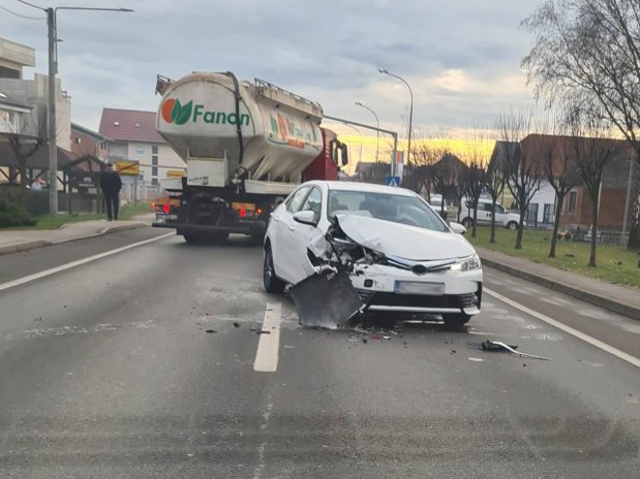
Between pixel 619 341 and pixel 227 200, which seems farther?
pixel 227 200

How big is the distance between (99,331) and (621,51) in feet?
73.3

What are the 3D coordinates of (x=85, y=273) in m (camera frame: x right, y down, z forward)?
(-3.88, 0.56, 10.90)

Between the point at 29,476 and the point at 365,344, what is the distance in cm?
363

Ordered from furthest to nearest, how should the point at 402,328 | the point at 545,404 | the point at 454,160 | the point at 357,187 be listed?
the point at 454,160, the point at 357,187, the point at 402,328, the point at 545,404

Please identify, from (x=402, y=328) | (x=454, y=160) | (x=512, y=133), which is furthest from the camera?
(x=454, y=160)

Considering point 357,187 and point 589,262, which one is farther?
point 589,262

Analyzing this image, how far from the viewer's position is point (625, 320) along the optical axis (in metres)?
9.21

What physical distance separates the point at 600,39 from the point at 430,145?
2110 centimetres

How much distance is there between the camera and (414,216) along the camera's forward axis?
27.5 feet

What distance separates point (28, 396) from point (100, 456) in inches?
48.5

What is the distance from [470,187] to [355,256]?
22.4m

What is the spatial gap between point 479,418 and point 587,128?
18.5 metres

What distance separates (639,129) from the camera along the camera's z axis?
2422 centimetres

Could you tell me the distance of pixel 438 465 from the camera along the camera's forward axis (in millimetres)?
3726

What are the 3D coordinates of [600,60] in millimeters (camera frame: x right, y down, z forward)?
(10166, -6509, 23452)

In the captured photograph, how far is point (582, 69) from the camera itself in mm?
24102

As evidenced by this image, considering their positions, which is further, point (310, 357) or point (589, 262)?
point (589, 262)

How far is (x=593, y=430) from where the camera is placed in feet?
14.4

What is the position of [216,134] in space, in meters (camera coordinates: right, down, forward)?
(-2.37, -2.41, 15.06)

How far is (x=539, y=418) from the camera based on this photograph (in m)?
4.57

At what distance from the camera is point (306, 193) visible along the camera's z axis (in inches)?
371

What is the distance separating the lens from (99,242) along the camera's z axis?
17057 millimetres
